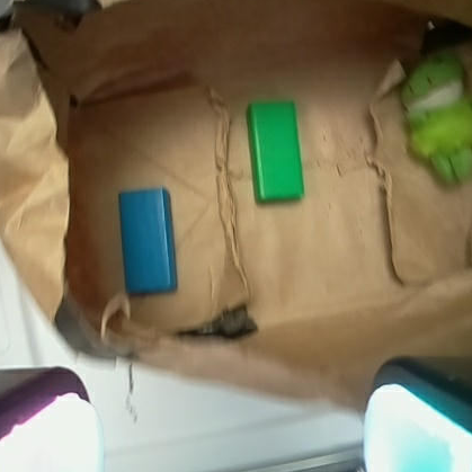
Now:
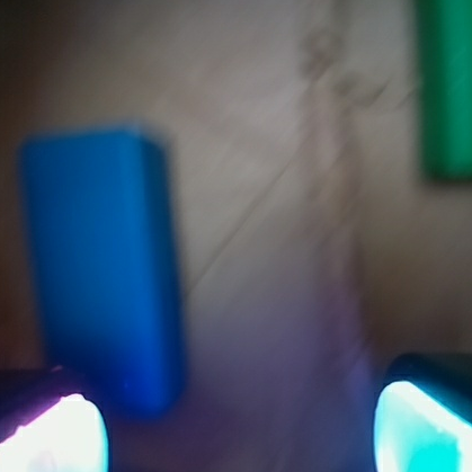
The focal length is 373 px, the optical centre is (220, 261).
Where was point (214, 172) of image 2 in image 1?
[186, 204]
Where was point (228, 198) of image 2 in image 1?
[192, 213]
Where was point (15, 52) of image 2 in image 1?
[101, 157]
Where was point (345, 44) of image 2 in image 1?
[230, 160]
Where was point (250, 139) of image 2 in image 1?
[199, 192]
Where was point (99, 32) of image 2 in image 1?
[139, 152]
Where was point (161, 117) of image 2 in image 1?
[165, 184]
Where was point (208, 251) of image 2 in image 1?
[185, 233]
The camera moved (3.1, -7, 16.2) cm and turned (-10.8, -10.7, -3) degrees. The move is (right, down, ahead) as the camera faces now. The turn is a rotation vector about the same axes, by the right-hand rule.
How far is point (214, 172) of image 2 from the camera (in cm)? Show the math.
In image 1: (186, 204)
Lens distortion: small
Without the rotation = (186, 204) rotated by (10.8, 10.7, 3) degrees = (261, 129)
Parallax in x = 261 - 214 = 47 px
Pixels from centre = 261 - 220 = 41 px
Depth = (focal length * move right - pixels from centre * move ahead) / parallax = (373 * 3.1 - 41 * 16.2) / 47 = (1156.3 - 664.2) / 47 = 492.1 / 47 = 10.5 cm
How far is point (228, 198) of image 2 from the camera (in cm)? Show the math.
In image 1: (192, 213)
Lens distortion: small
Without the rotation = (192, 213) rotated by (10.8, 10.7, 3) degrees = (267, 139)
Parallax in y = 139 - 198 = -59 px
Pixels from centre = 139 - 261 = -122 px
Depth = (focal length * move down - pixels from centre * move ahead) / parallax = (373 * (-7) - (-122) * 16.2) / (-59) = (-2611 - (-1976.4)) / (-59) = -634.6 / (-59) = 10.8 cm
